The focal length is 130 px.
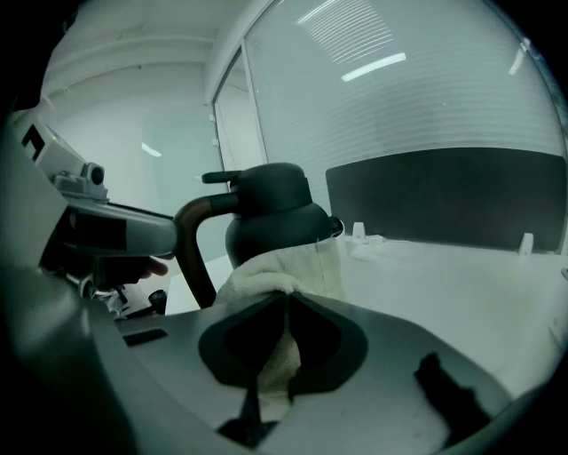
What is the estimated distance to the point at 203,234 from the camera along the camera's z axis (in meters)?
1.422

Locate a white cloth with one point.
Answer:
[285, 271]

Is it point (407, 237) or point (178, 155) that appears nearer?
point (407, 237)

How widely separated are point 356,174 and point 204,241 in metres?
1.623

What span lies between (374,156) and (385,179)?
0.096 meters

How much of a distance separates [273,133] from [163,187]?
4.469ft

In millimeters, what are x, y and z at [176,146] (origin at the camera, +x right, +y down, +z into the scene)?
(-1236, -905, 1123)

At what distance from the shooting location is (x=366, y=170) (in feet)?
1.144

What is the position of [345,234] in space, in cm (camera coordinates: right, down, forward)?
(22.6, 3.0, 47.6)

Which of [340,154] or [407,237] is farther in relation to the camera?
[340,154]

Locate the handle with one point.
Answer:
(191,250)

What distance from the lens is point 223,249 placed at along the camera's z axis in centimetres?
155.6

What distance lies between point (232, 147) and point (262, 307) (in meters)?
1.819

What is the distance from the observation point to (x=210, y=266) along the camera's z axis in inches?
19.22

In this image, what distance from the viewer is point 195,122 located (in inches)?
46.39

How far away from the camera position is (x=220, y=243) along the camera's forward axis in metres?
1.534

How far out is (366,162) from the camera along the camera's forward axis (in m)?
0.342

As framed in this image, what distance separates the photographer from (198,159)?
1278 mm
